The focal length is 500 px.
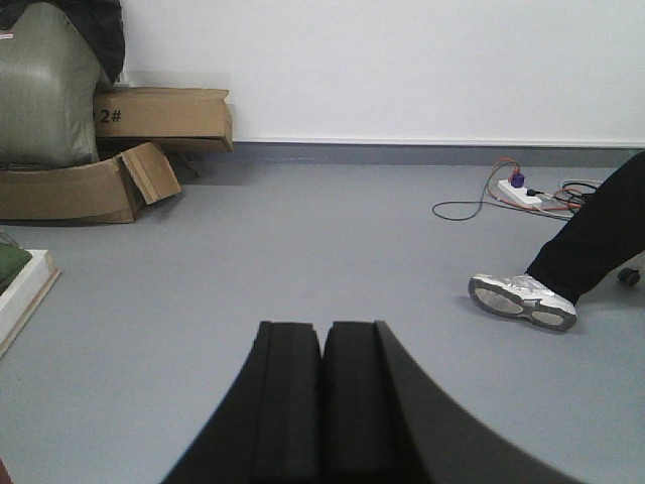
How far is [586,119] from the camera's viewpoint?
2254mm

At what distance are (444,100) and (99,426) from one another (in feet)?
5.91

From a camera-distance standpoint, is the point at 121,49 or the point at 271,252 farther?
the point at 121,49

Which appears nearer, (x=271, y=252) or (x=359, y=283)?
(x=359, y=283)

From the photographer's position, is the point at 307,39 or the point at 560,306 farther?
the point at 307,39

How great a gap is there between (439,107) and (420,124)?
0.11 metres

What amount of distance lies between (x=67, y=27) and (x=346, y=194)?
119.7 centimetres

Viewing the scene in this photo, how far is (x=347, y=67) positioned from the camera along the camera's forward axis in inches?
83.73

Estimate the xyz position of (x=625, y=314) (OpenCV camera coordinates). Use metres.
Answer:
(0.906, 0.265, 1.503)

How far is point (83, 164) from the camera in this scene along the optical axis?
5.690 feet

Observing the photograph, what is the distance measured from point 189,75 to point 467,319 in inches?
59.65

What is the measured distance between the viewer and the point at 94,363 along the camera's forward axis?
129.4 cm

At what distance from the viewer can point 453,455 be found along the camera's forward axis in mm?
77

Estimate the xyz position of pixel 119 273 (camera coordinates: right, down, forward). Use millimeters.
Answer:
(-651, 156, 1616)

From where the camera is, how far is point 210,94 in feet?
6.69

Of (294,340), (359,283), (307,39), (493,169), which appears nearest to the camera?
(294,340)

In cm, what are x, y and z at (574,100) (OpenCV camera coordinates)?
(110.8, -54.9, 220.5)

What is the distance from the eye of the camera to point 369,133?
2300mm

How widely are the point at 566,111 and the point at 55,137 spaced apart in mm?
2056

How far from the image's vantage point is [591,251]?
4.613 ft

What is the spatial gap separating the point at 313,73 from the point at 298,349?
2141 millimetres

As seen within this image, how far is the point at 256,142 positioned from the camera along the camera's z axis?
231.5cm

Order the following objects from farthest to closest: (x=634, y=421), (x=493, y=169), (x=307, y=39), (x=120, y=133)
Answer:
(x=493, y=169) > (x=307, y=39) > (x=120, y=133) > (x=634, y=421)
